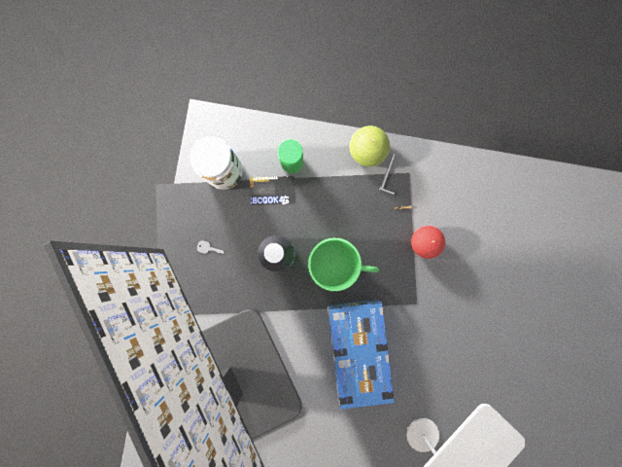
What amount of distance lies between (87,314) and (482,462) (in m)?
0.586

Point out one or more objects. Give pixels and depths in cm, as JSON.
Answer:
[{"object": "monitor", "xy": [174, 359], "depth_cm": 56.3}, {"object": "mug", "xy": [336, 265], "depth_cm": 85.2}]

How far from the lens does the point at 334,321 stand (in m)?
0.786

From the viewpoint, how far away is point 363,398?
779mm

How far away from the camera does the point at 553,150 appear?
1649mm

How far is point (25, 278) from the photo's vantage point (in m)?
1.603

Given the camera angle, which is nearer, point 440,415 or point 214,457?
point 214,457

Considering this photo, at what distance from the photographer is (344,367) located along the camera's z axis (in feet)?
2.565

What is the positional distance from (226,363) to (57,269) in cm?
47.8

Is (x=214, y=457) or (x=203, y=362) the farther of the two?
(x=203, y=362)

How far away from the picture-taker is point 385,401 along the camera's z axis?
2.556 feet

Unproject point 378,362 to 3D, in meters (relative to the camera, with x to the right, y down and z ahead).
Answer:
(0.118, 0.225, 0.783)

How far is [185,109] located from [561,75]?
1.401 meters

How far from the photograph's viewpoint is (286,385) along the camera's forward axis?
0.832 m

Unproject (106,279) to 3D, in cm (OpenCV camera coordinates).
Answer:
(-22.1, 5.0, 48.3)

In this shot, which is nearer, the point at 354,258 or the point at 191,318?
the point at 191,318

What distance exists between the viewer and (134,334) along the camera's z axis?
488mm

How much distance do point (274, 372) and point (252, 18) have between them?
1354 millimetres
